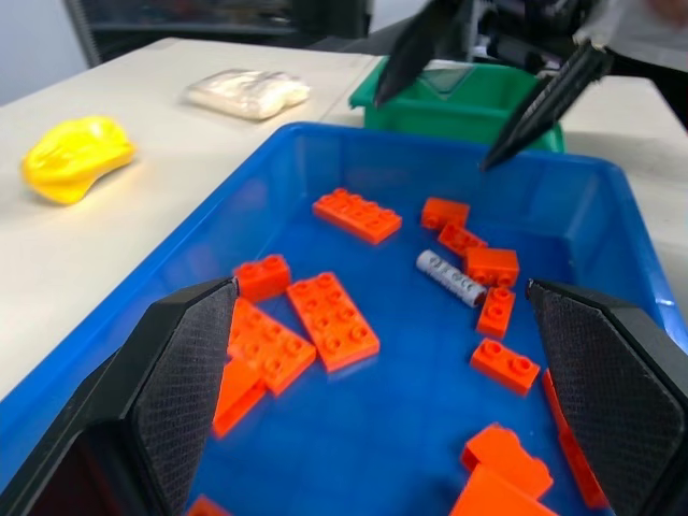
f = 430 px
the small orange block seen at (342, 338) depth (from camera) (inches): 9
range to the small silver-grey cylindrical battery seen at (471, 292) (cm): 25
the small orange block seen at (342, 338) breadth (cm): 3
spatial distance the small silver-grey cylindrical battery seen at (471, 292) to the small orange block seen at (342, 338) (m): 0.08
